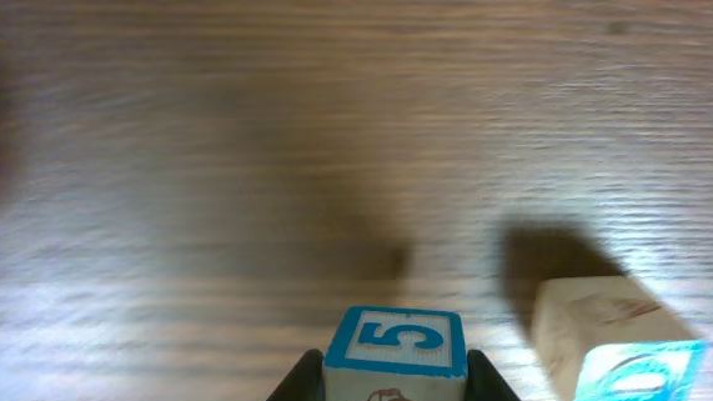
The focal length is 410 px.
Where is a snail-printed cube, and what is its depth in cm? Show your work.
Pixel: (393, 362)
Edge pixels: (324, 377), (466, 377)
Span in pixels = 466 - 324 = 142 px
Real span ≈ 2.7 cm
Distance = focal length × real span / span in pixels = 410 × 2.7 / 142 = 7.8 cm
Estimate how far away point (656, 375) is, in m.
0.099
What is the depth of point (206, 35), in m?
0.091
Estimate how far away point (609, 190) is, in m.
0.112
